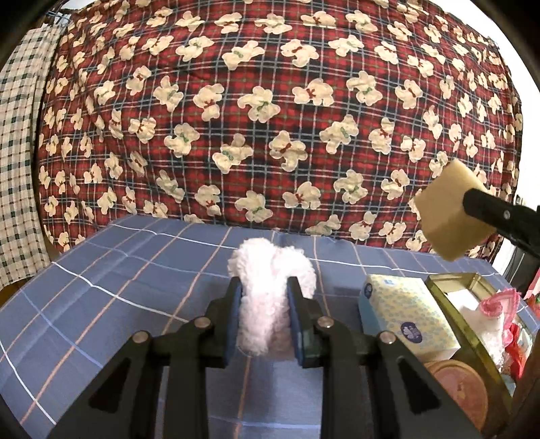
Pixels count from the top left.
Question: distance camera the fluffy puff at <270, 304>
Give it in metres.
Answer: 0.10 metres.

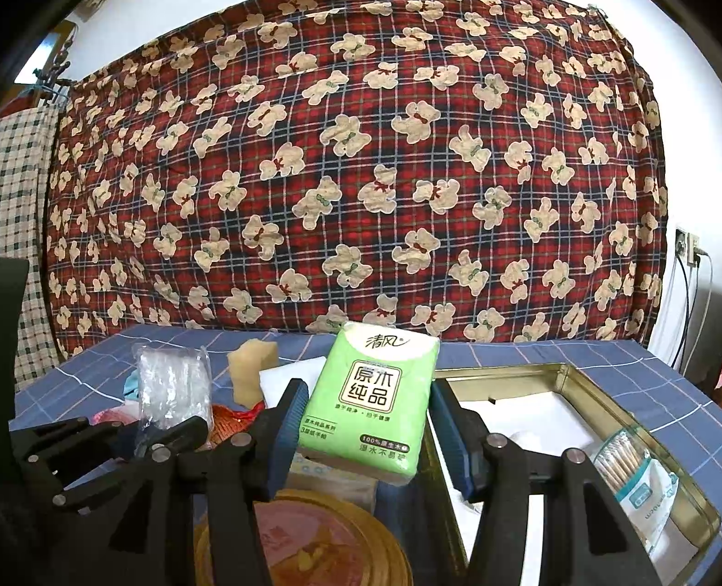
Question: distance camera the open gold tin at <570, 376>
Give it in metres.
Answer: 0.25 metres.

